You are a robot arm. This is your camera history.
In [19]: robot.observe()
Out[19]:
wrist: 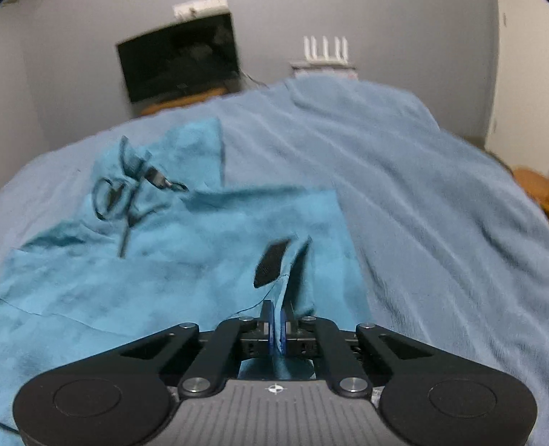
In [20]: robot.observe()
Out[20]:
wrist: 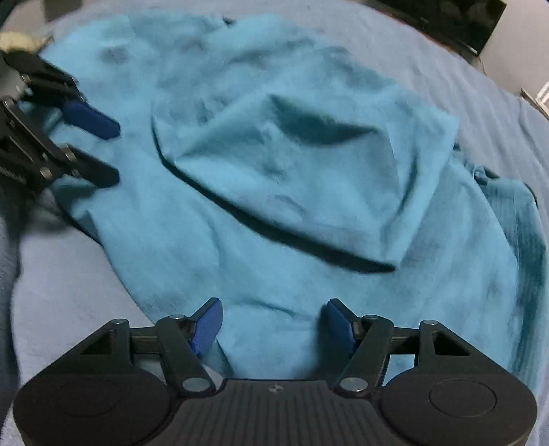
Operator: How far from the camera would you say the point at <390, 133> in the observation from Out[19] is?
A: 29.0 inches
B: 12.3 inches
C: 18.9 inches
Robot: C
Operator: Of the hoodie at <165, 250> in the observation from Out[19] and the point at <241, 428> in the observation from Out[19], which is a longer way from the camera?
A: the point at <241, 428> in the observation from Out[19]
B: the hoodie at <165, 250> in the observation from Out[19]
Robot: B
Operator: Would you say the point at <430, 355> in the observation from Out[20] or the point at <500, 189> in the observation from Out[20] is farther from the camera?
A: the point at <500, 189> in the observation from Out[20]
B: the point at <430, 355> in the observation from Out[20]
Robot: A
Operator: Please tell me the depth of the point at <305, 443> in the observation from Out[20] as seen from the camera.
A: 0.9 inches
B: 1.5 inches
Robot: B
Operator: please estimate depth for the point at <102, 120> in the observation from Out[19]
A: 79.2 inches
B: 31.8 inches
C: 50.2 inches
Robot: A
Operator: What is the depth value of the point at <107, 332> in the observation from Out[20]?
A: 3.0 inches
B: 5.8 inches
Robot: A
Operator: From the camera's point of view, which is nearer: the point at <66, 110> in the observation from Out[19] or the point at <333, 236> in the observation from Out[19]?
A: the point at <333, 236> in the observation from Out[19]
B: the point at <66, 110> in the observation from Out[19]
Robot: A
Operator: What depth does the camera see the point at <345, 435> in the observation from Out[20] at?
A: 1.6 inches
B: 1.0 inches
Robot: A
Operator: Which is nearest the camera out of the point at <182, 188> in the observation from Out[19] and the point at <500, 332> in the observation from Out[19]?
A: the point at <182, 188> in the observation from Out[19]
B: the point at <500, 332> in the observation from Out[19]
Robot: B
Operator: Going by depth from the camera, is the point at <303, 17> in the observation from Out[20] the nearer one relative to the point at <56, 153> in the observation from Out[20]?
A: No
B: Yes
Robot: A
